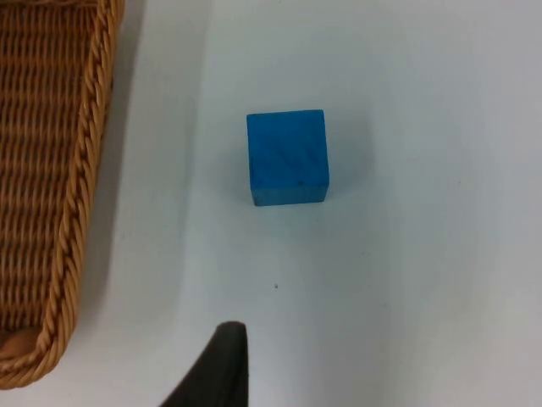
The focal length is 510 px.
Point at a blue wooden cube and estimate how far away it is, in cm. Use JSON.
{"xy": [287, 157], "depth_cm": 32.0}
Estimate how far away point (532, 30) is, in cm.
39.2
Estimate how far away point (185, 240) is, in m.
0.363
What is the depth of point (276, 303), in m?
0.351
